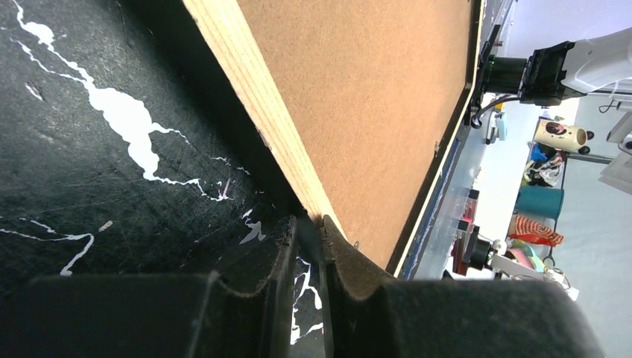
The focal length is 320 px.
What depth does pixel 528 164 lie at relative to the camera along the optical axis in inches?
104.41

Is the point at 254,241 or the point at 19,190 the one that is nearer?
the point at 19,190

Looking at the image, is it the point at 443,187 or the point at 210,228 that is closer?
the point at 210,228

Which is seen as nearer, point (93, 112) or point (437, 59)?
point (93, 112)

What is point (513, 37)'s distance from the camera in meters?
0.793

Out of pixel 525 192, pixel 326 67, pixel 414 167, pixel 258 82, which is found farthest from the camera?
pixel 525 192

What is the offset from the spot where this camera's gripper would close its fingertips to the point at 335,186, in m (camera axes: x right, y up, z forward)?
(0.016, 0.016, 0.030)

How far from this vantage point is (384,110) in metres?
0.210

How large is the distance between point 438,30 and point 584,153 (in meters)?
3.217

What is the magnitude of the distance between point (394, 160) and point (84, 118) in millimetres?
213

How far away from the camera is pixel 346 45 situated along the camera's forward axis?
0.493ft

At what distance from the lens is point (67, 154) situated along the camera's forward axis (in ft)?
0.245

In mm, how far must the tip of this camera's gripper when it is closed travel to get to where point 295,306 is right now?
73

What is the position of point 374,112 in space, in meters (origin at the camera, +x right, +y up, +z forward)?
(0.039, 0.042, 0.197)

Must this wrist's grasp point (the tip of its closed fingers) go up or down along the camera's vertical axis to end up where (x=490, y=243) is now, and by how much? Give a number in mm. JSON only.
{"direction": "down", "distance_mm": 207}

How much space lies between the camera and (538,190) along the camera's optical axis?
2503 millimetres

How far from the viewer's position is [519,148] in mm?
2406

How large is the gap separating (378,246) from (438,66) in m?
0.173

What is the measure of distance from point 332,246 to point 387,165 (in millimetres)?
153

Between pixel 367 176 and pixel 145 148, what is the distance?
15.0 cm

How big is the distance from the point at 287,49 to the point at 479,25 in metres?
0.350

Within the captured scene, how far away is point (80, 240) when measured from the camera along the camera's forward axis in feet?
0.269

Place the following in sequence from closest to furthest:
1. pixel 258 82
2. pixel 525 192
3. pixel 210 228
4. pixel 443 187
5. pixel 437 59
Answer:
pixel 258 82, pixel 210 228, pixel 437 59, pixel 443 187, pixel 525 192

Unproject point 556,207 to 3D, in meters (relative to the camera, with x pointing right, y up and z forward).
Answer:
(1.862, -0.193, 2.406)

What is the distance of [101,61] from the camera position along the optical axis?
0.076 meters

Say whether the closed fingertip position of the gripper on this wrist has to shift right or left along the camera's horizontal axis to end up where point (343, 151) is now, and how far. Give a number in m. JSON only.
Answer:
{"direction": "right", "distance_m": 0.021}

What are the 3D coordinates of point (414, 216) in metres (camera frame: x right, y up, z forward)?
(0.109, -0.036, 0.336)
